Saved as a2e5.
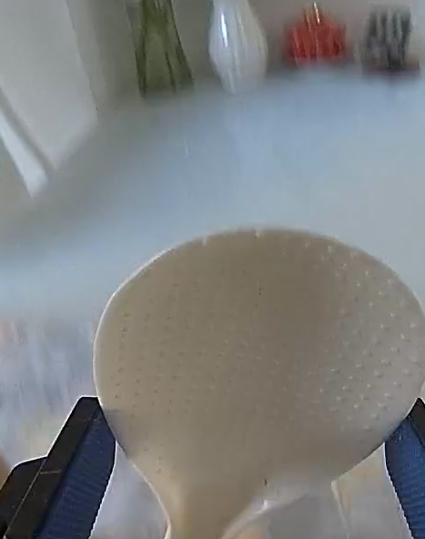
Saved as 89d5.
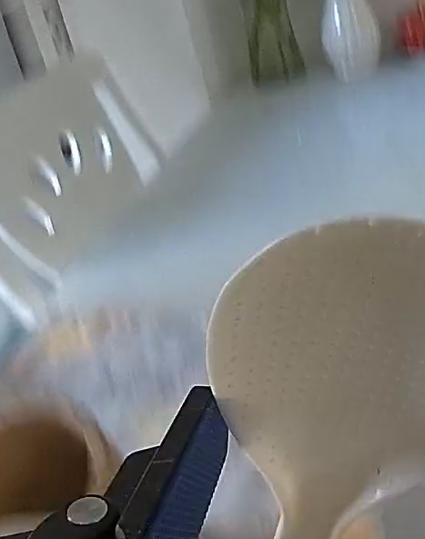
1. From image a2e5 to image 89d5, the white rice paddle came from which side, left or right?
Left
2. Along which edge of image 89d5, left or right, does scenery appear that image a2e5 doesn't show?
Left
